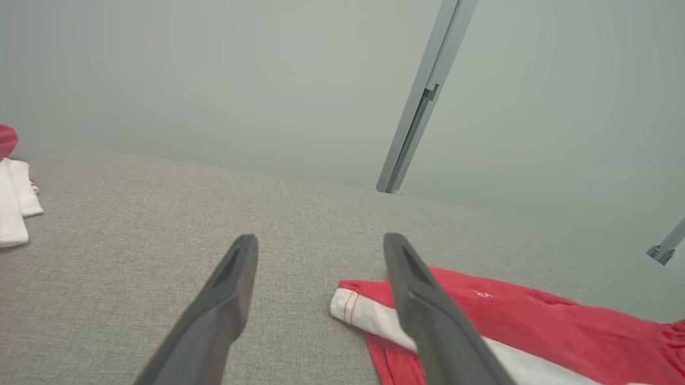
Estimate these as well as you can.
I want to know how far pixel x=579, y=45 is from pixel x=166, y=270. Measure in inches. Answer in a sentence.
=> Taking depth into account, pixel x=579, y=45 and pixel x=166, y=270 are 34.6in apart.
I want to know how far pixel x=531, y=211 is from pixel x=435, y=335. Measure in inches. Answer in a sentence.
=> Taking depth into account, pixel x=531, y=211 and pixel x=435, y=335 are 38.4in apart.
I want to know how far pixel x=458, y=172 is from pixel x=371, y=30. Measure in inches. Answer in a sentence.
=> Taking depth into account, pixel x=458, y=172 and pixel x=371, y=30 are 15.5in apart.
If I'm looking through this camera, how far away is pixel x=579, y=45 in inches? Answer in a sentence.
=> The distance between the lens and pixel x=579, y=45 is 27.9in.
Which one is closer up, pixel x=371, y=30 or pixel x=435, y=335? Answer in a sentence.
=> Comparing how far pixel x=371, y=30 and pixel x=435, y=335 are from the camera, the nearer is pixel x=435, y=335.
